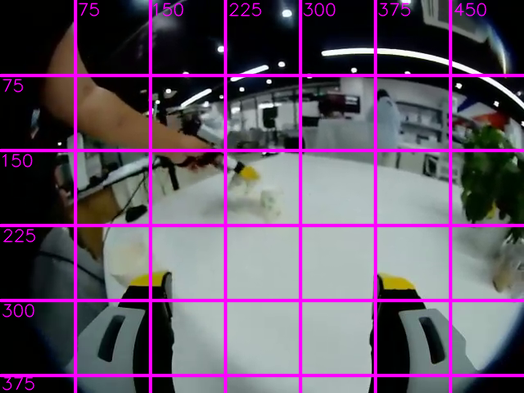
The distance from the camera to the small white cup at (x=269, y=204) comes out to 39 cm.
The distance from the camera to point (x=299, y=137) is 427 cm.
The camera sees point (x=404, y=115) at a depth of 308 cm.
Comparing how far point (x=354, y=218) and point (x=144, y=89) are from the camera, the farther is point (x=144, y=89).
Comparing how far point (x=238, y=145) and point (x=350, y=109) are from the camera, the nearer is point (x=350, y=109).
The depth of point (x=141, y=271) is 15 cm.
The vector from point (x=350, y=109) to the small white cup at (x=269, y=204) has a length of 292 cm.
